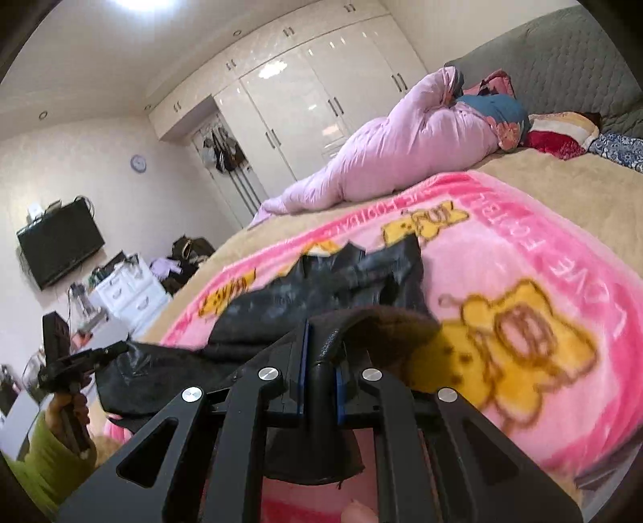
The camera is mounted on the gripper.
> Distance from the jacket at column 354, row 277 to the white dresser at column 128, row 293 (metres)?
1.82 metres
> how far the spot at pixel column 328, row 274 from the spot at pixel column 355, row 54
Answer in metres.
2.85 metres
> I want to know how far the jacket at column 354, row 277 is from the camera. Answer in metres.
0.38 metres
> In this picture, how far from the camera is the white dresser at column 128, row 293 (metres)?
1.43 metres
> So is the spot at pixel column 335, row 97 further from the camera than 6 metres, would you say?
No
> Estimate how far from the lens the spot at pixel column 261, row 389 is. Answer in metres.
0.07 metres
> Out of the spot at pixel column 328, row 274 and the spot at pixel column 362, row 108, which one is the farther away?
The spot at pixel column 362, row 108
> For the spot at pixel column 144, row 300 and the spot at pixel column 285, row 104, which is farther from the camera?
The spot at pixel column 285, row 104
